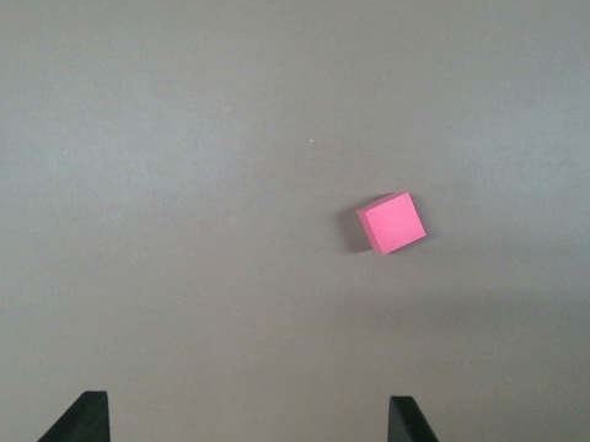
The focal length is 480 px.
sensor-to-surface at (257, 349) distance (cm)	66.3
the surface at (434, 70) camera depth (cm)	64.6
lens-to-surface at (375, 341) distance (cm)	66.6
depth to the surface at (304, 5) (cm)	63.8
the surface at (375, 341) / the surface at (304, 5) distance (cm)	46.6
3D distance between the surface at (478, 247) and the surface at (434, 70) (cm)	24.6
